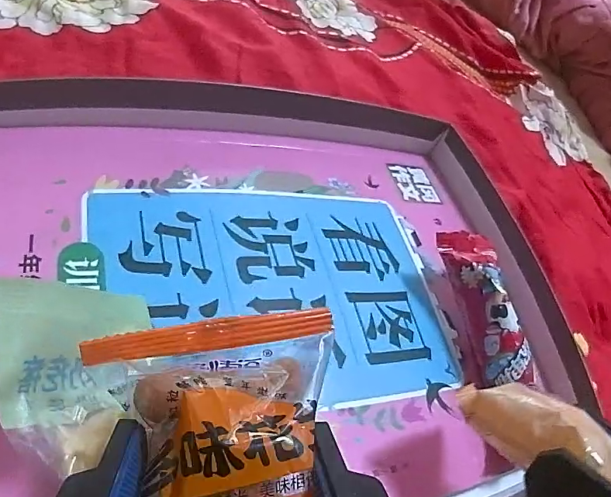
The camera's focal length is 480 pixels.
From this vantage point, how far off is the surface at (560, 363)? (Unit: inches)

~9.1 in

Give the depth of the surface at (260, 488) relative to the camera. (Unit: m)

~0.092 m

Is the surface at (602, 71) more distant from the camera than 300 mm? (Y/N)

Y

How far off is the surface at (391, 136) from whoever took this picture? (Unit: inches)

~12.1 in

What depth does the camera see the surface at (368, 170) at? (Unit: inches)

~11.4 in

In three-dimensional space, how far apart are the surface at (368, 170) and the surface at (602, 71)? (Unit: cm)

~57.3 cm

